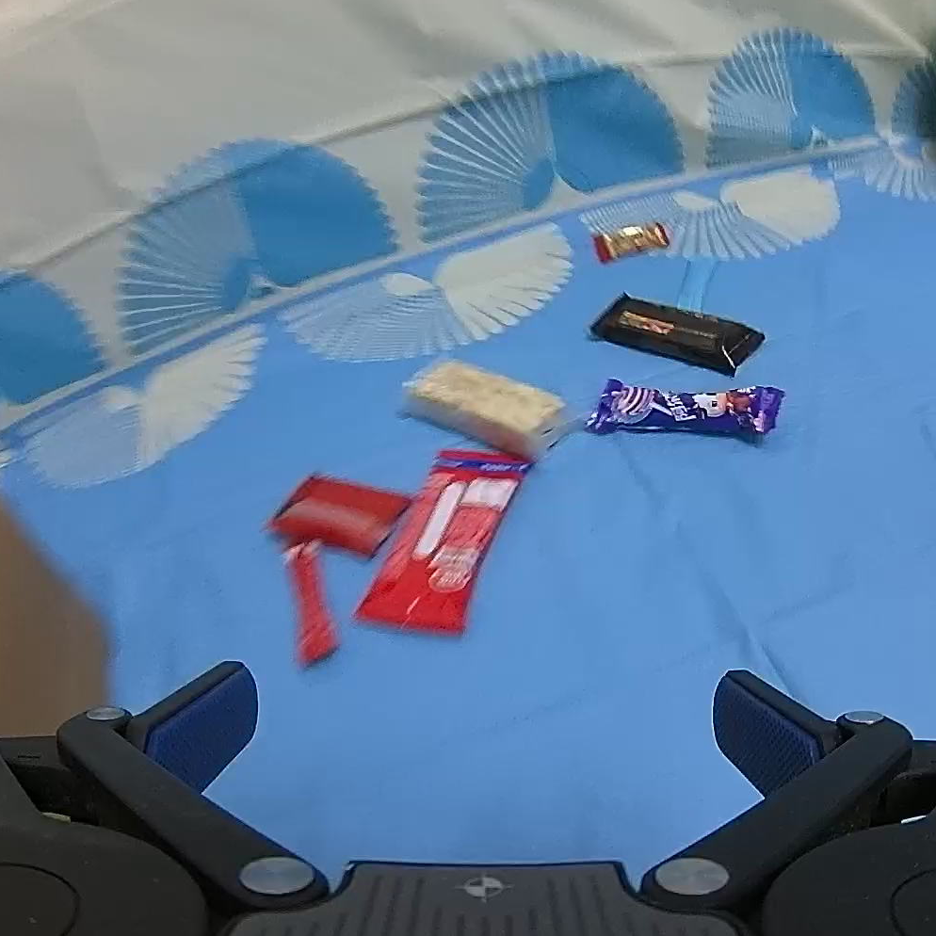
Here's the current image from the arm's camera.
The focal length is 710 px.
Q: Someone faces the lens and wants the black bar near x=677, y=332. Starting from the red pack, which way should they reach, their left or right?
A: left
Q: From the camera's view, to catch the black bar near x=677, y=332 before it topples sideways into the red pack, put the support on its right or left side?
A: left
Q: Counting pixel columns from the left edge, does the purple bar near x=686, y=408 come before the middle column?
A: no
